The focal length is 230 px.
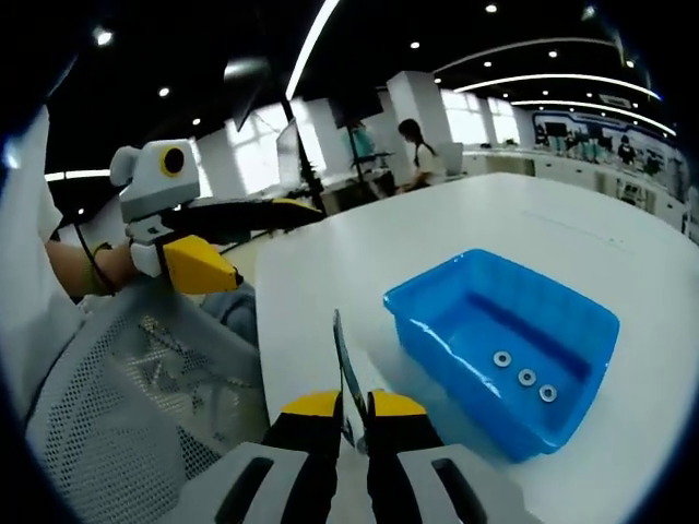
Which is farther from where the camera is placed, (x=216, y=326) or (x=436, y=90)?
(x=436, y=90)

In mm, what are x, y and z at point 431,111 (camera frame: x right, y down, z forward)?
(1339, -2829, 2975)

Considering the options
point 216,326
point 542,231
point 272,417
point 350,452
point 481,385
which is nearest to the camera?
point 481,385

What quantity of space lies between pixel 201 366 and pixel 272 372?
7.3 cm

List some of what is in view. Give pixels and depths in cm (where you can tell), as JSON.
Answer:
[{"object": "tweezers", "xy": [346, 366]}, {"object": "container", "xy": [502, 349], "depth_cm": 15.9}]

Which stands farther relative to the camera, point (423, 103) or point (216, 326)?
point (423, 103)

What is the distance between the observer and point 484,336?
7.00 inches

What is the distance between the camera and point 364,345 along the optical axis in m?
0.216

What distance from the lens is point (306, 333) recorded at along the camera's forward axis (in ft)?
0.827

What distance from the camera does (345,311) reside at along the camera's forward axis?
27.1 cm

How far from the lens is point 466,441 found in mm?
109

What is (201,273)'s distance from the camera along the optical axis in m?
0.097

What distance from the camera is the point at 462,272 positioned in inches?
8.31

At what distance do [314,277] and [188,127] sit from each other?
4.370 m

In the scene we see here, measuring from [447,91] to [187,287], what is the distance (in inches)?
227.05

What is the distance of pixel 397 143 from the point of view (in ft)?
12.619

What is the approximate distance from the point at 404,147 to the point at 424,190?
3.905 meters

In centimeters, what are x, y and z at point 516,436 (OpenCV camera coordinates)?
(8.9, 8.5, 7.9)
